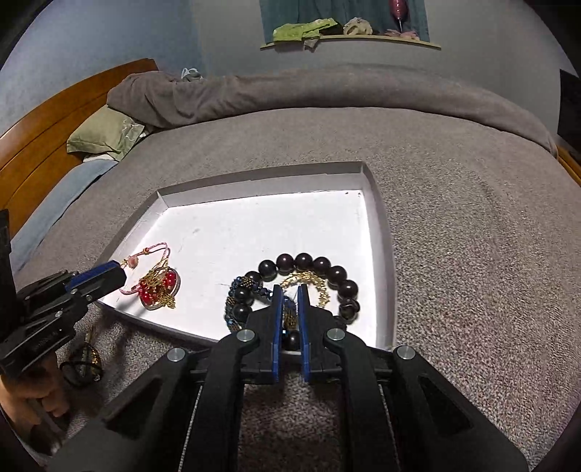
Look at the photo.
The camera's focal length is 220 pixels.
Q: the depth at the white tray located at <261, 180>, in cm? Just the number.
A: 25.2
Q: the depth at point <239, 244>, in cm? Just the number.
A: 21.4
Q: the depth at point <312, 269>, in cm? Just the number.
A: 16.5
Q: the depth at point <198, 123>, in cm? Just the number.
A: 71.8
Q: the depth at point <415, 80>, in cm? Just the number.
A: 43.0
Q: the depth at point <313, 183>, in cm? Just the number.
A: 24.3
